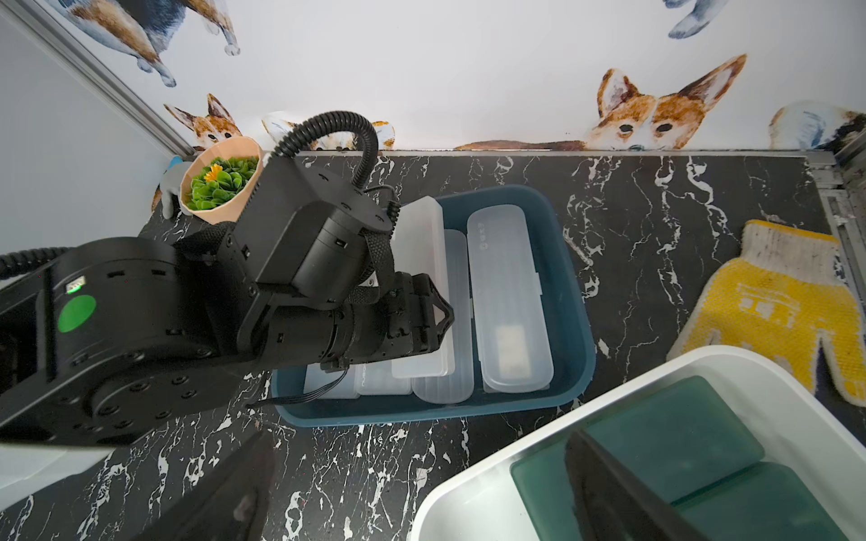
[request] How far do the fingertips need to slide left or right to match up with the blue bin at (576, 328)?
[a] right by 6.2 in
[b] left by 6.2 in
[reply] a
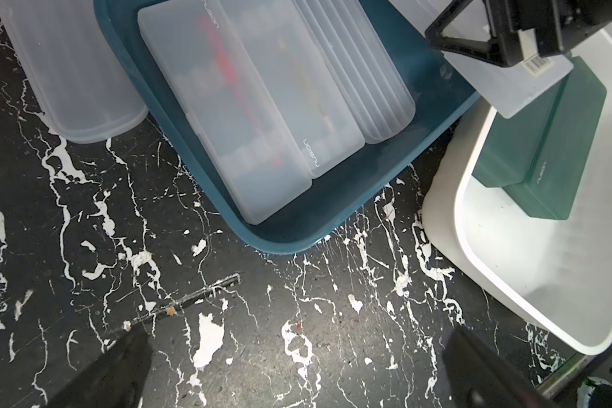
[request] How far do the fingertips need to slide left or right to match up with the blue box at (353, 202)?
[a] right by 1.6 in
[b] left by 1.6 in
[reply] a
